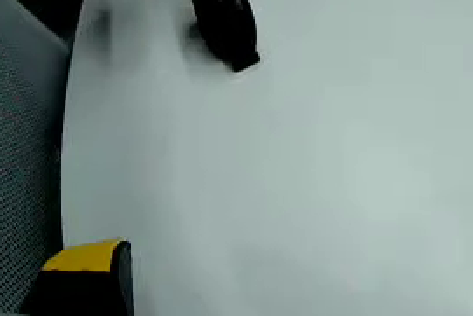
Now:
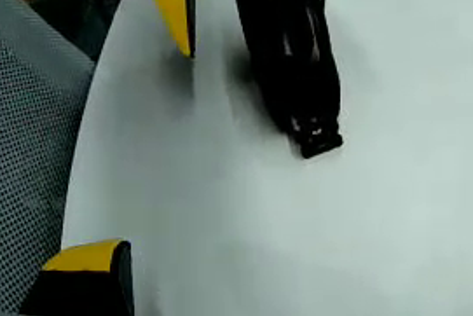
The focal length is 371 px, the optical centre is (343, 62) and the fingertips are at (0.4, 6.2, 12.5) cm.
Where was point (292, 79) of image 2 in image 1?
[225, 23]
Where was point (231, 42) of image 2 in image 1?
[181, 16]
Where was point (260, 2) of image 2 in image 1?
out of view
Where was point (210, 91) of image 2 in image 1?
[169, 51]
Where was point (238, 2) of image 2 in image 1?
out of view
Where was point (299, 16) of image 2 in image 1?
out of view
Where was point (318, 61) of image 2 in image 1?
[243, 7]
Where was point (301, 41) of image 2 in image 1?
out of view
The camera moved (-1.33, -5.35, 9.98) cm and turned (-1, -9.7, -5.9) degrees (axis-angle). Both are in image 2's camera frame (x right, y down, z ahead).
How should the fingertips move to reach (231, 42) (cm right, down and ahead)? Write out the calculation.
Same point in image 1: (181, 16)
Lens distortion: too large to triangulate
Depth ≈ 28.4 cm
Right of the camera ≈ -8.9 cm
Down from the camera ≈ -1.6 cm
Offset = (right, down, depth) - fingertips = (-8.9, -1.6, 28.4) - (0.4, 6.2, 12.5) = (-9.3, -7.8, 15.9) cm
If I closed now, would that point be between the fingertips? no
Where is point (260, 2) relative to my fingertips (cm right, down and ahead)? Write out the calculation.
Same point in image 1: out of view, so can't triangulate
Depth ≈ 19.4 cm
Right of the camera ≈ -4.5 cm
Down from the camera ≈ -3.2 cm
Offset = (right, down, depth) - fingertips = (-4.5, -3.2, 19.4) - (0.4, 6.2, 12.5) = (-4.9, -9.4, 6.9) cm
If I closed now, would that point be between the fingertips? no
